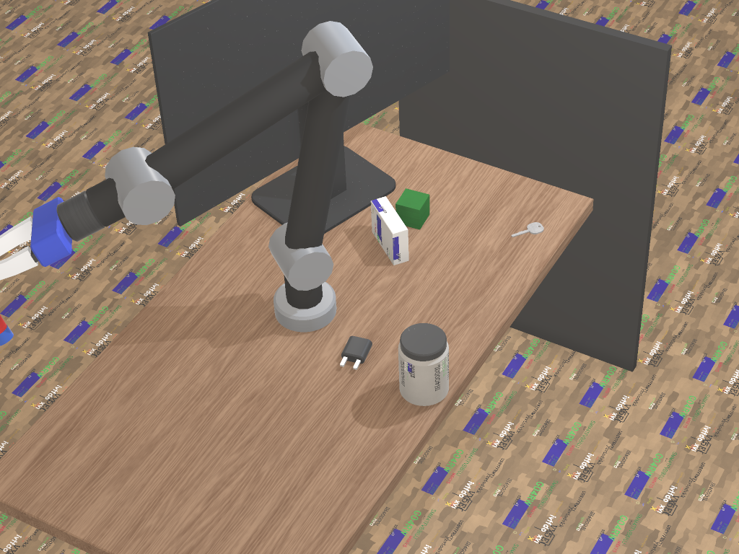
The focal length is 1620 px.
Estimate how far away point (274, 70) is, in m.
2.621
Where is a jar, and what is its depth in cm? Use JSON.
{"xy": [423, 364], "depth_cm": 242.8}
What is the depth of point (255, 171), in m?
2.713
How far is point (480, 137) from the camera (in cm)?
328.8
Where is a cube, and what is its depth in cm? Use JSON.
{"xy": [413, 208], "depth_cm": 277.0}
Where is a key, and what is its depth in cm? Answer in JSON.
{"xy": [531, 229], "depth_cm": 278.2}
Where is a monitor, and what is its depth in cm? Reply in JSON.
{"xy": [259, 47], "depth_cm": 256.9}
